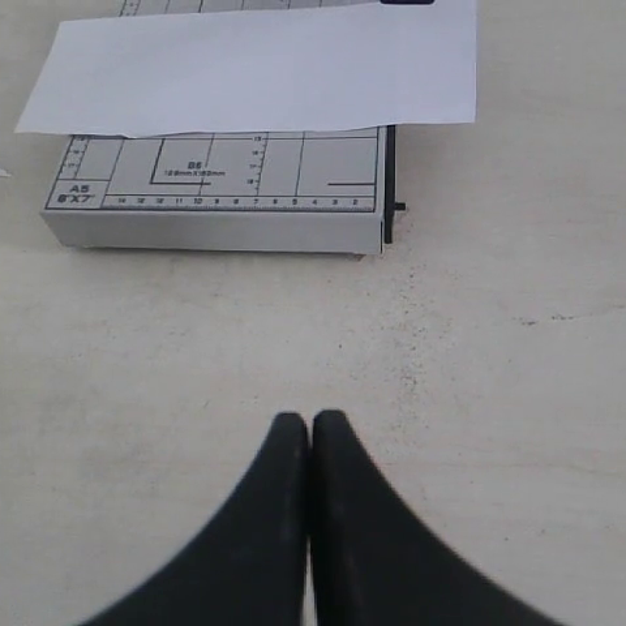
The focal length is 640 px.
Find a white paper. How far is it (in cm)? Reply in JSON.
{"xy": [359, 65], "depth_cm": 36.8}
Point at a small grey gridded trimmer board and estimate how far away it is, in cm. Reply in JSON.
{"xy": [269, 192], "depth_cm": 32.6}
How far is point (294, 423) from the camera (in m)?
0.11
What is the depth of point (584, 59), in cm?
40.5
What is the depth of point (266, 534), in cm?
7.7
